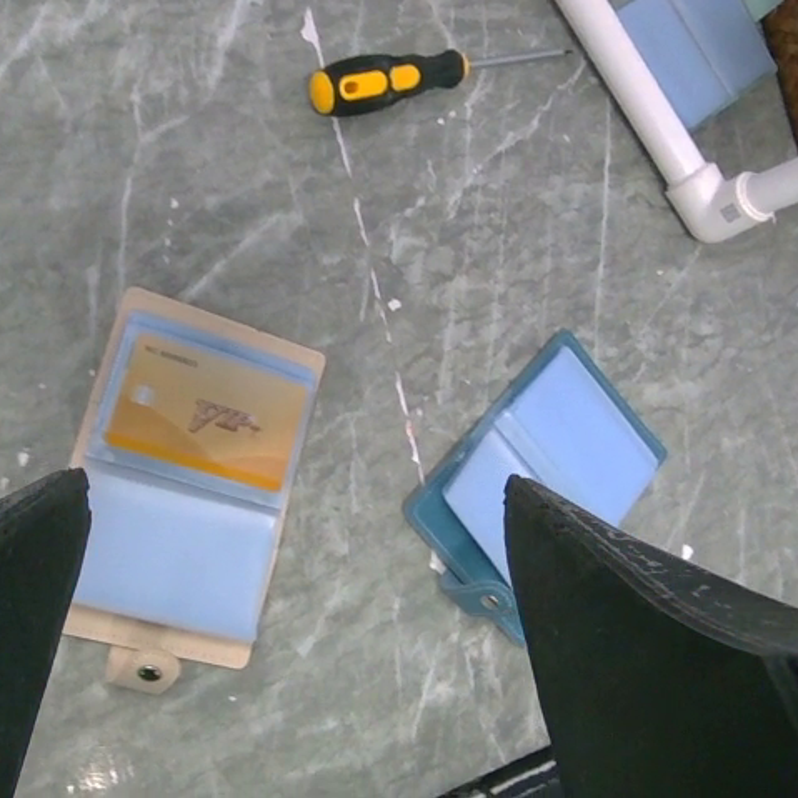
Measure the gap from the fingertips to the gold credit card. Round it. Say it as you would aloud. Eight inches.
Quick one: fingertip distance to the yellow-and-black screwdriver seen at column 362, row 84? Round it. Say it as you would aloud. Twelve inches.
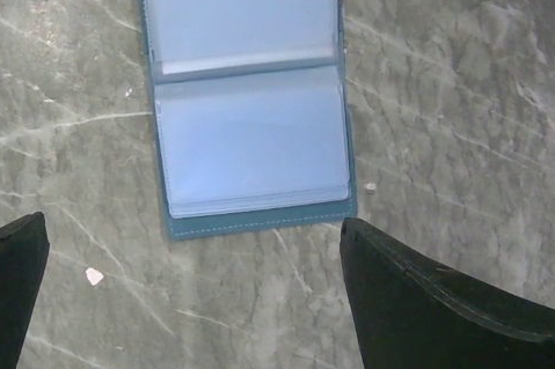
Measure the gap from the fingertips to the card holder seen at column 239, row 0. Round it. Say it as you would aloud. Six inches.
